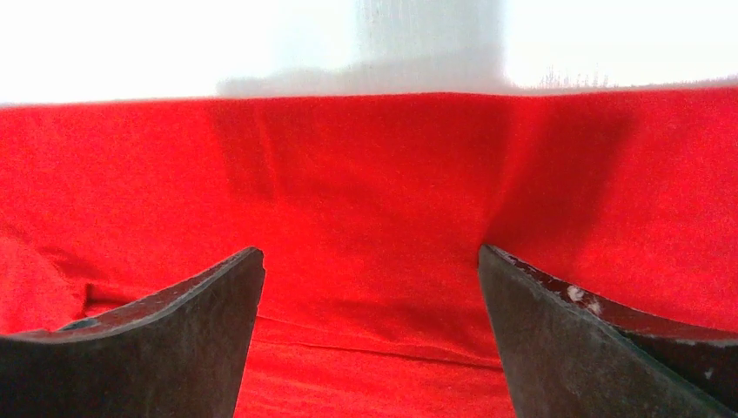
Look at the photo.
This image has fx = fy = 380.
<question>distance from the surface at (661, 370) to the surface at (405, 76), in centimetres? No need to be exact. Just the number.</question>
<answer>11</answer>
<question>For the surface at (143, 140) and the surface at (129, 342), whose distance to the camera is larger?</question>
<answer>surface at (143, 140)</answer>
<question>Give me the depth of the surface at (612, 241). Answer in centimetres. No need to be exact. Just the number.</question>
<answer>13</answer>
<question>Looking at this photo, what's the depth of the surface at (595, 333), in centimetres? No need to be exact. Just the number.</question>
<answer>7</answer>
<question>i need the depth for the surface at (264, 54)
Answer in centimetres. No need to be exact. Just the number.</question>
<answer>14</answer>
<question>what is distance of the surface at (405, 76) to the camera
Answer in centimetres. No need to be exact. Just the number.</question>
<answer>13</answer>
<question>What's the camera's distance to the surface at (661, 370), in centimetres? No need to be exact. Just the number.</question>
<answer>6</answer>
